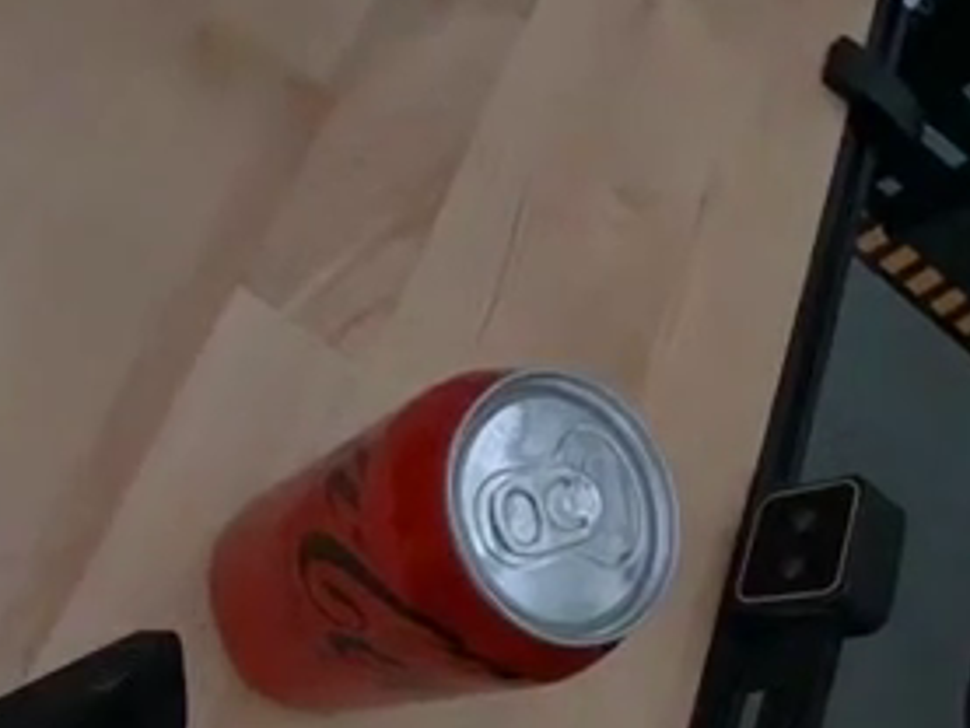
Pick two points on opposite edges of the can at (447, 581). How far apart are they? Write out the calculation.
Physical size: about 5.9 cm
Opposite edges: (423, 392), (462, 691)
Apparent size = sqrt((462 - 423)^2 + (691 - 392)^2) = 302 px
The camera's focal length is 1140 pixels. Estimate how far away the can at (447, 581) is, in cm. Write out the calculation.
Depth = focal length * physical size / apparent size = 1140 * 5.9 / 302 = 22.3 cm
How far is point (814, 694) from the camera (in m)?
0.358
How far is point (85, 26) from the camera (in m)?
0.323
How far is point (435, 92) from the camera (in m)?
0.384
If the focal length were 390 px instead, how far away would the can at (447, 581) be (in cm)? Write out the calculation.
Depth = focal length * physical size / apparent size = 390 * 5.9 / 302 = 7.6 cm
